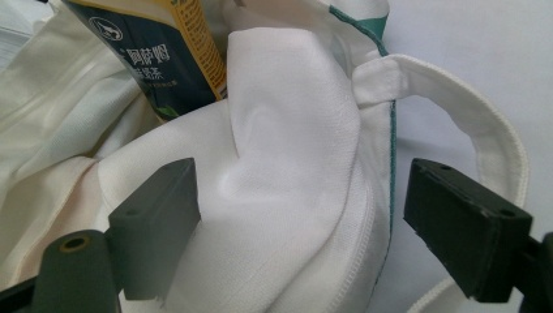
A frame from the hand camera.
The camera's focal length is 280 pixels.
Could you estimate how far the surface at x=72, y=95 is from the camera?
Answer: It's 21.0 centimeters away.
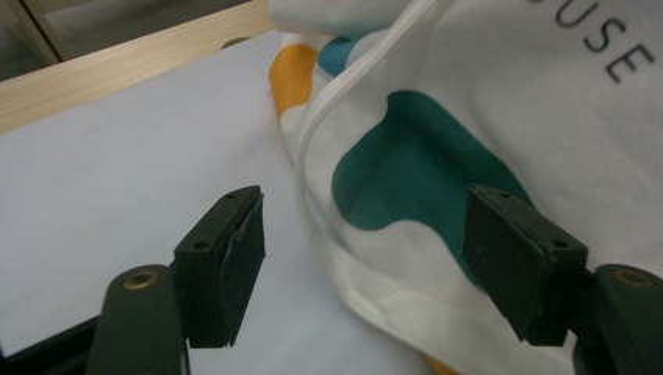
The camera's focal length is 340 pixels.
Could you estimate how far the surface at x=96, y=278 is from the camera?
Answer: It's 18.8 centimeters away.
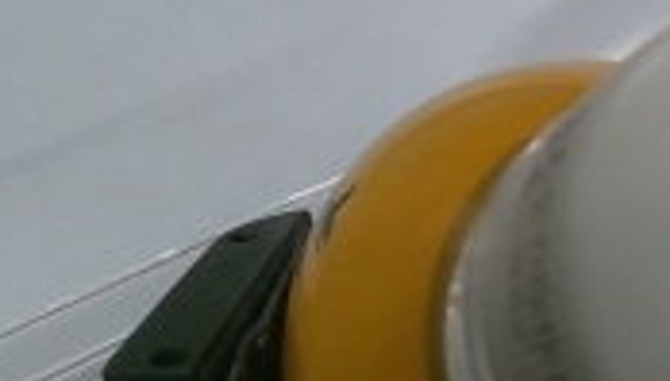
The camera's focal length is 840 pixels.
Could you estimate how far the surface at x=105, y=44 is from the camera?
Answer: It's 28.7 centimeters away.
